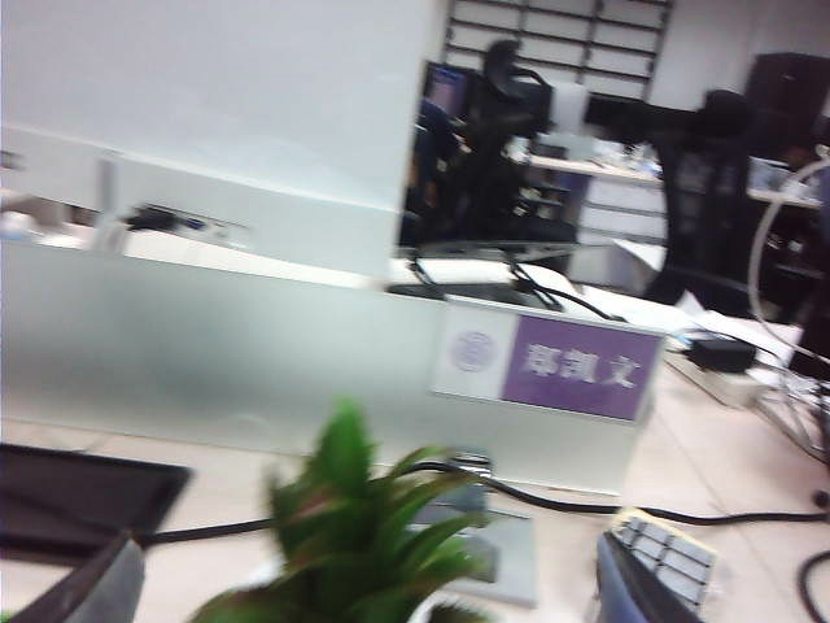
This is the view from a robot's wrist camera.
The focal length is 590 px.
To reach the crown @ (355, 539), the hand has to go left.
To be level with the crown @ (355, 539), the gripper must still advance 5 cm.
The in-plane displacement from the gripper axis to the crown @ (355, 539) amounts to 1 cm left and 7 cm down.
